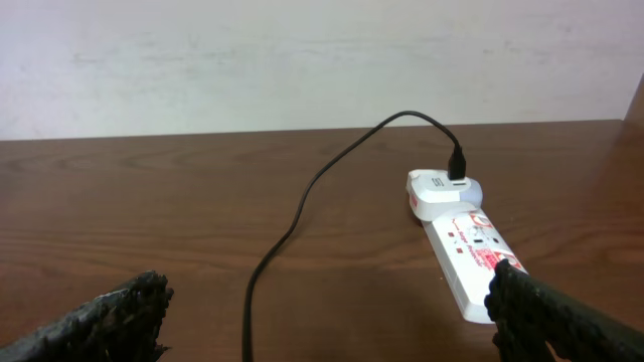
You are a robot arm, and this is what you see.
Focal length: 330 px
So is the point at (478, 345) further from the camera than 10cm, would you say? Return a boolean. True
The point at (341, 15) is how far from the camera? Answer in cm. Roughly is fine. Approximately 52cm
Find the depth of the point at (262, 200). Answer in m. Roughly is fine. Approximately 0.42m
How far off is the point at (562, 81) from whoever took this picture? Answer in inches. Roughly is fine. Approximately 22in
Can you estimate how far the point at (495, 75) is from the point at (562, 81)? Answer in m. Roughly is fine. Approximately 0.12m
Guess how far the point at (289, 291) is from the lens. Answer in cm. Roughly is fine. Approximately 30cm
